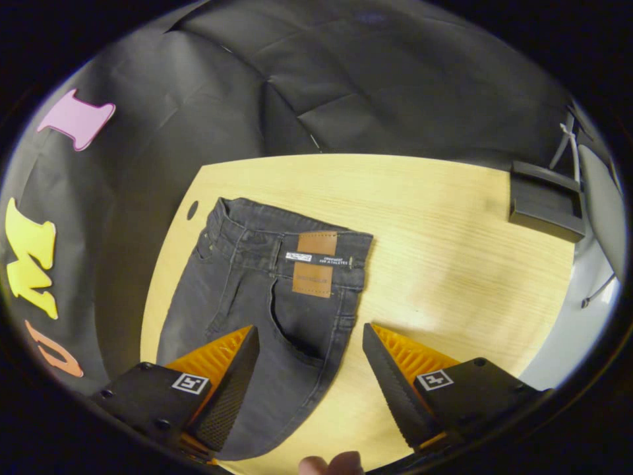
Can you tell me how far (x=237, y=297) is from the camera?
0.685 feet

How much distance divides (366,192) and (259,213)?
12.2 centimetres

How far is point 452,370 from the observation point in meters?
0.060

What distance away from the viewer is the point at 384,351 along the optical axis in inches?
3.87

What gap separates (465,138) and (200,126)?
91.1 centimetres

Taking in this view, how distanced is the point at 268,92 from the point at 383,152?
52.6cm

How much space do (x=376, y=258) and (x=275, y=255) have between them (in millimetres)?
93

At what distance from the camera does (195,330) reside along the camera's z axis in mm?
245

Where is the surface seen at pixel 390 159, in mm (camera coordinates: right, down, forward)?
(72, -85, 182)

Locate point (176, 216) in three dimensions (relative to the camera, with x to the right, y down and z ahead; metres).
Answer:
(-0.392, -0.070, 0.494)

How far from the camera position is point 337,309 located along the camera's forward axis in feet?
0.492

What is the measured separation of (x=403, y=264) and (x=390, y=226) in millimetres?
37

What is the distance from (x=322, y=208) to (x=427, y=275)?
0.122 meters

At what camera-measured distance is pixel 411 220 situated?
0.154 metres

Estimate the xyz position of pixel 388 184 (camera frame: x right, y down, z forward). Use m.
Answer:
(0.065, -0.054, 0.176)

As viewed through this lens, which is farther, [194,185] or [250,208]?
[194,185]

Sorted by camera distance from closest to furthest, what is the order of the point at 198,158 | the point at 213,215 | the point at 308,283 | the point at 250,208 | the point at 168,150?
1. the point at 308,283
2. the point at 250,208
3. the point at 213,215
4. the point at 168,150
5. the point at 198,158

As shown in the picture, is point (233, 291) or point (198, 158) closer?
point (233, 291)

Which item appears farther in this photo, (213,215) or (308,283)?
(213,215)

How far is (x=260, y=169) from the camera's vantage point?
31.4cm

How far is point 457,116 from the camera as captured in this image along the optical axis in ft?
1.595

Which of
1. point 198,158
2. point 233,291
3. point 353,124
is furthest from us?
point 353,124

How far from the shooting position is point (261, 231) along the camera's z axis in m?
0.216
